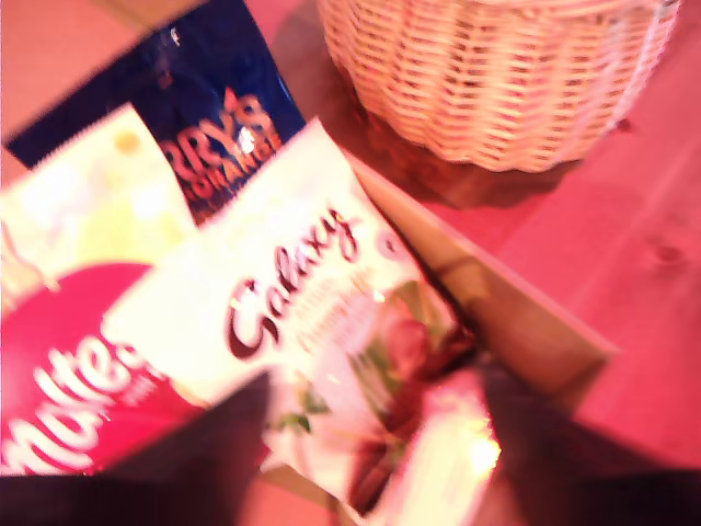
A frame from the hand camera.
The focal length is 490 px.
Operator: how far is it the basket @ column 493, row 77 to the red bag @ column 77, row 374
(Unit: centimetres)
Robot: approximately 21.0 centimeters
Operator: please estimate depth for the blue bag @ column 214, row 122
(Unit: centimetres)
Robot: approximately 20.1 centimeters
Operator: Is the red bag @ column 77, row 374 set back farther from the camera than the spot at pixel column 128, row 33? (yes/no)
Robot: no
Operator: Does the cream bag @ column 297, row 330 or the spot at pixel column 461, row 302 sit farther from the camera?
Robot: the spot at pixel column 461, row 302
